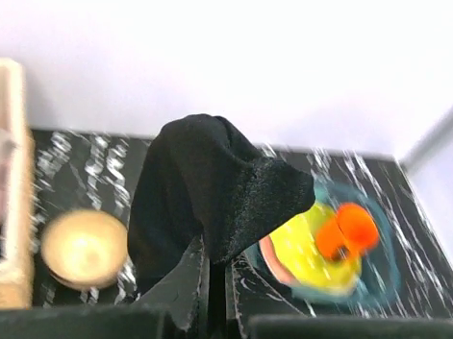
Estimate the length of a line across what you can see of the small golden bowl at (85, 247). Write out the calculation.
True size ~ 12.5 cm
Edge pixels: (84, 209), (84, 290)
Apparent size = 290 - 209 = 81 px
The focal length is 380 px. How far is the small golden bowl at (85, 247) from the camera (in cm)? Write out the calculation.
Depth = focal length * true size / apparent size = 380 * 12.5 / 81 = 58.6 cm
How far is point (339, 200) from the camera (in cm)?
78.1
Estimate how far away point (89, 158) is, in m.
0.732
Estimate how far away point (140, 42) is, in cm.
62.0
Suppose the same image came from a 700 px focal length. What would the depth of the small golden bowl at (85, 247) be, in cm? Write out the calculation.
Depth = focal length * true size / apparent size = 700 * 12.5 / 81 = 108.0 cm
